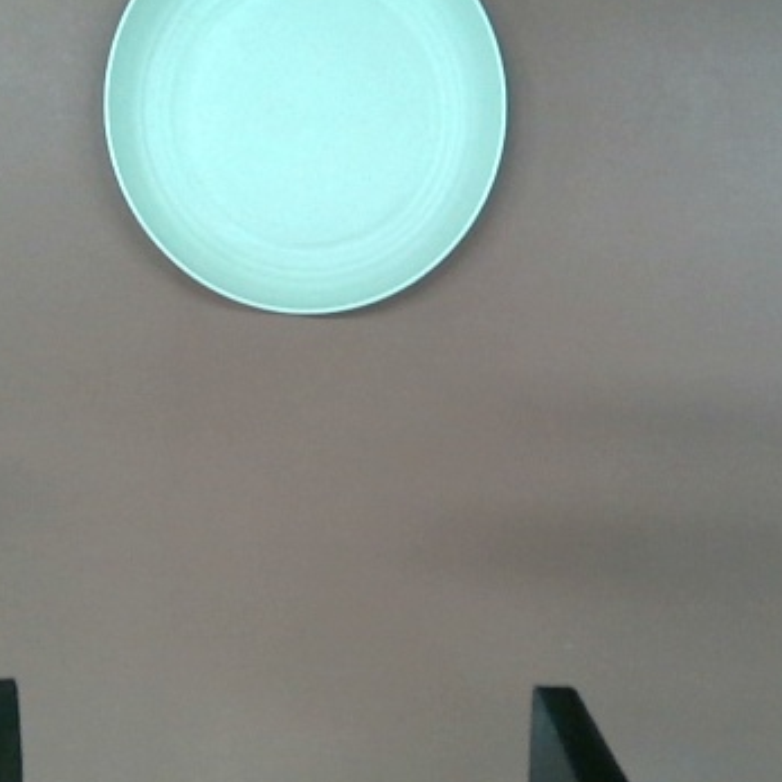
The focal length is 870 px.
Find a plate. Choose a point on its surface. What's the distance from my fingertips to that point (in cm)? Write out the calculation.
Where the fingertips would meet: pixel (283, 704), depth ≈ 16.4 cm
Plate: pixel (306, 70), depth ≈ 50.2 cm
Forward = object depth - fingertip depth = 50.2 - 16.4 = 33.8 cm
Right of the fingertips ≈ -0.9 cm
Down from the fingertips ≈ -24.3 cm
Total distance = √(forward² + right² + down²) = √(33.8² + (-0.9)² + (-24.3)²) = 41.6 cm
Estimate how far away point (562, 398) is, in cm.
54.5
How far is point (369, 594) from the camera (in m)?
0.574
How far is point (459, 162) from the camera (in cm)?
50.2
